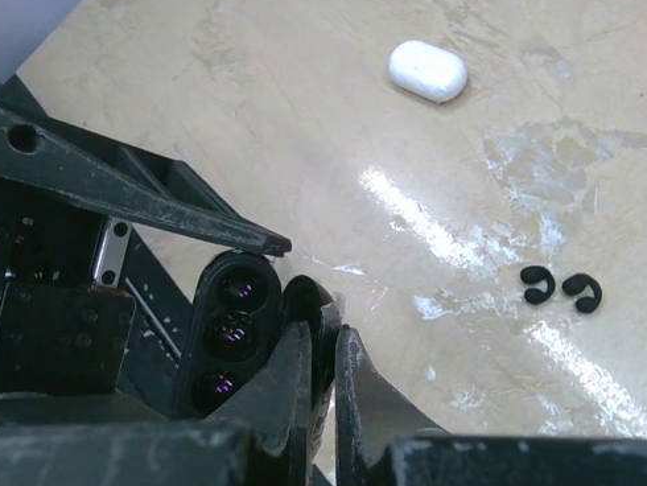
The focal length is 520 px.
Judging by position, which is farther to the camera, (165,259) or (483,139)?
(165,259)

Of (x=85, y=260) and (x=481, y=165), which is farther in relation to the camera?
(x=481, y=165)

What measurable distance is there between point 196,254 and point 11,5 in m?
0.40

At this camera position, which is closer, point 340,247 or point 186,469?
point 186,469

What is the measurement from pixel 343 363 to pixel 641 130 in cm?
35.9

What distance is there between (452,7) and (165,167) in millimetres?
351

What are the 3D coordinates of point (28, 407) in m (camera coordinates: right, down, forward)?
(-0.098, 0.054, 0.169)

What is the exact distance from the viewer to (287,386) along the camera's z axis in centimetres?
9.5

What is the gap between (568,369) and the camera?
1.106 ft

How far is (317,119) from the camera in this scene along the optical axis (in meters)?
0.46

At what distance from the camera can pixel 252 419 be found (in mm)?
79

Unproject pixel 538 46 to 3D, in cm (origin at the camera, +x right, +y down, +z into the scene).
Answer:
(17.0, -15.5, 41.5)

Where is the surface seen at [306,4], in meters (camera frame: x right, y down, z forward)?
(-0.016, -0.226, 0.506)

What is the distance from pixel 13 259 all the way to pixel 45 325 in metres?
0.03

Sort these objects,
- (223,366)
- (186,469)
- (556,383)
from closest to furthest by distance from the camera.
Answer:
(186,469) < (223,366) < (556,383)

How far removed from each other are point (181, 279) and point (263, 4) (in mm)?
283

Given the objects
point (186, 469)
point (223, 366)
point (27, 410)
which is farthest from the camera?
point (27, 410)

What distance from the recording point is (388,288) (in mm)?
395

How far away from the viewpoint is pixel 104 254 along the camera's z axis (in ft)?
0.67

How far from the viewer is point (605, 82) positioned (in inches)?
15.30

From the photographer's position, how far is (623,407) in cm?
32.0

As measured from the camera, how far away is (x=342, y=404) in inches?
3.43

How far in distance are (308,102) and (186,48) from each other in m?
0.16
